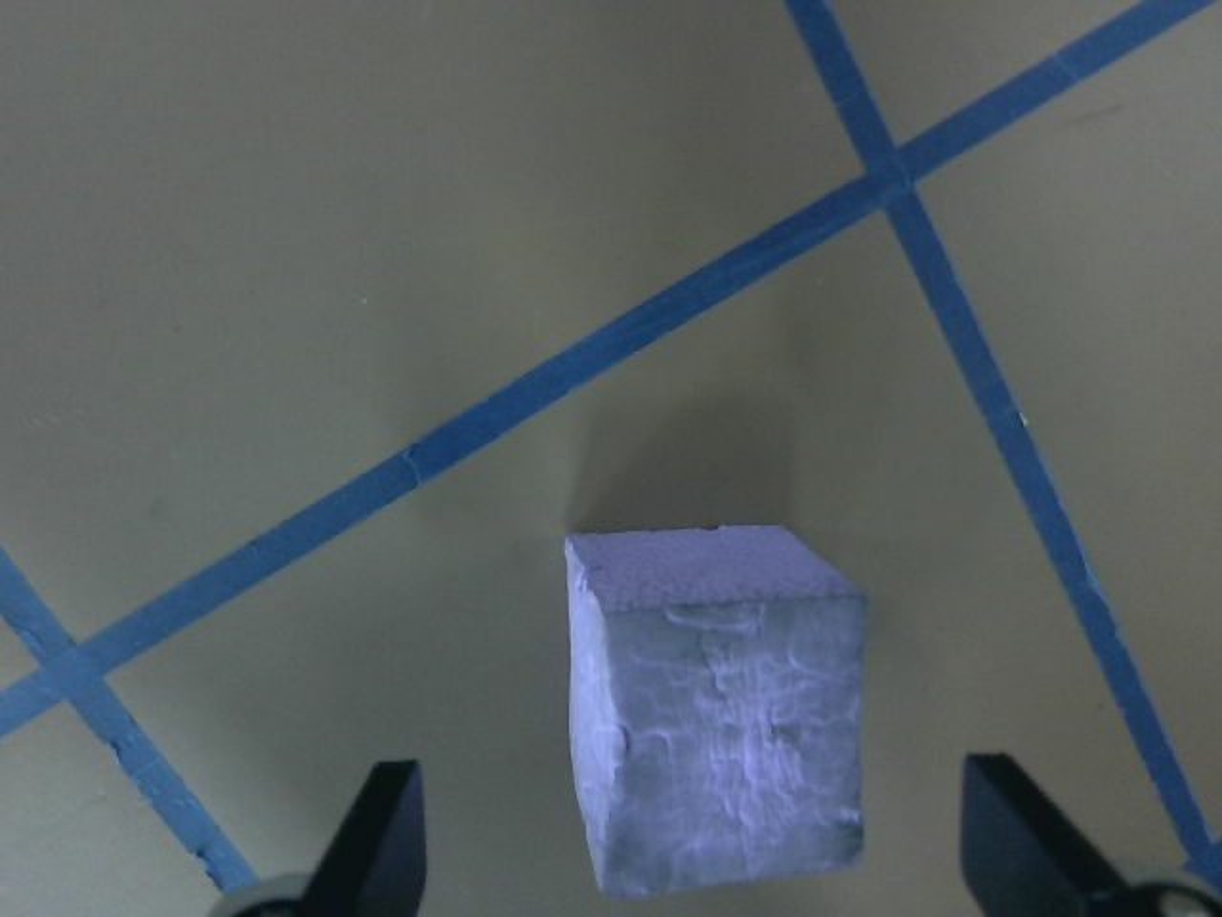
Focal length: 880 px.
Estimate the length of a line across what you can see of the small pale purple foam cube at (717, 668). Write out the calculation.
Physical span ≈ 8.1 cm
Edges: (714, 530), (724, 881)
Apparent span = √((724 - 714)² + (881 - 530)²) = 351 px
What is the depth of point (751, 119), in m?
0.220
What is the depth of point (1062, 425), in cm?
24.6
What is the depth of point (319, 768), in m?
0.231
